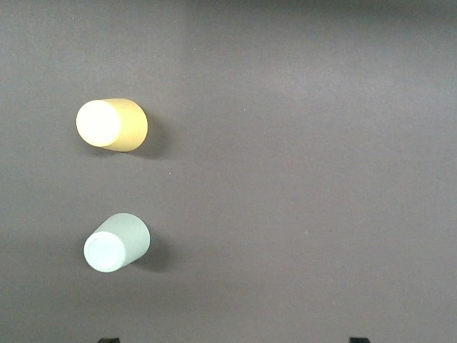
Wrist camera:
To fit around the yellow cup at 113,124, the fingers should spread 63 mm.
